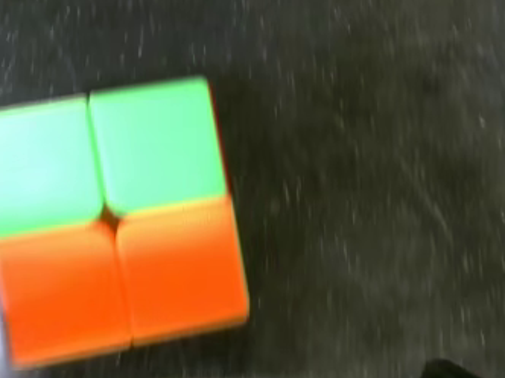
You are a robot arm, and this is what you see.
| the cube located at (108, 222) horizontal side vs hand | left |
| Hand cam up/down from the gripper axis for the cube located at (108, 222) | up |
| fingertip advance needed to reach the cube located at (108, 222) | 18 millimeters |
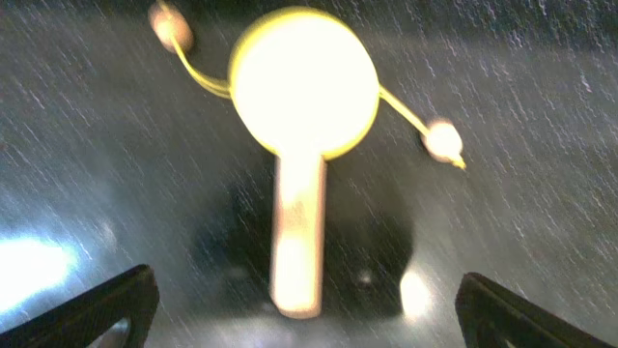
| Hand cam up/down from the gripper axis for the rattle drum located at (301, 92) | up |
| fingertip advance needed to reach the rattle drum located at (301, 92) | 36 millimeters |
